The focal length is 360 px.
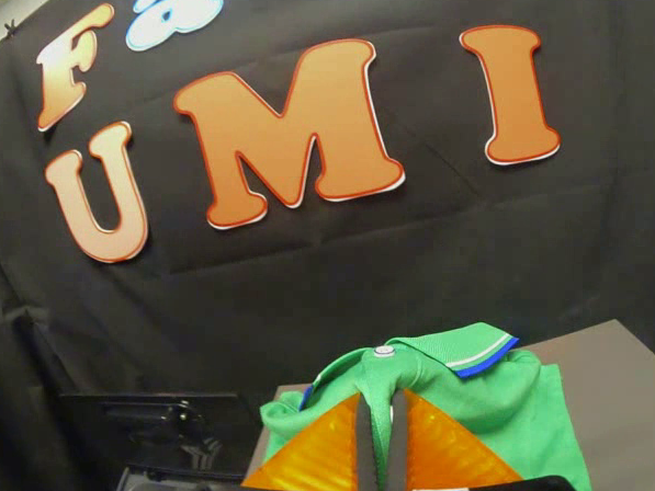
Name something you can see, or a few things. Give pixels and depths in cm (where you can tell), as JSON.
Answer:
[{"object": "flat grey panel", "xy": [646, 441], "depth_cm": 14.6}, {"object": "green polo shirt", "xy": [487, 397]}]

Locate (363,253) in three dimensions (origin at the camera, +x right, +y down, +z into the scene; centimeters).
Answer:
(6.5, 1.7, 64.9)

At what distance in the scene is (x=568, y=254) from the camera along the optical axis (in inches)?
23.42

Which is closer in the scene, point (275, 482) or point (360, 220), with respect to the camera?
point (275, 482)

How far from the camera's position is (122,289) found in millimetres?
756

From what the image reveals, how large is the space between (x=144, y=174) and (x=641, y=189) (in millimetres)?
1016

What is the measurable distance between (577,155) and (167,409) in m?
0.829

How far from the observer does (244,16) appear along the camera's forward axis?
21.06 inches

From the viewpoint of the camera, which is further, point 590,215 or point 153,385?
point 153,385

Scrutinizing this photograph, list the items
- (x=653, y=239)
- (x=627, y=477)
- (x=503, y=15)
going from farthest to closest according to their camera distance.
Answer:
(x=653, y=239) > (x=503, y=15) > (x=627, y=477)

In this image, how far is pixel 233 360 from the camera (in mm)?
771

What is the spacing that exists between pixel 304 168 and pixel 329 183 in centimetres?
5.4

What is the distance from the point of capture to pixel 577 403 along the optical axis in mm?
218

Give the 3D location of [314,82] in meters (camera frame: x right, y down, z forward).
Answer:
(-0.032, -0.317, 0.556)

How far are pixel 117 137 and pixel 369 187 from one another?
0.538 meters

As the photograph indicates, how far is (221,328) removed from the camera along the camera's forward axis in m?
0.744

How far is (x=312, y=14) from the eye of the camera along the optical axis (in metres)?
0.519

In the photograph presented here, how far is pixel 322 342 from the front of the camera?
721mm
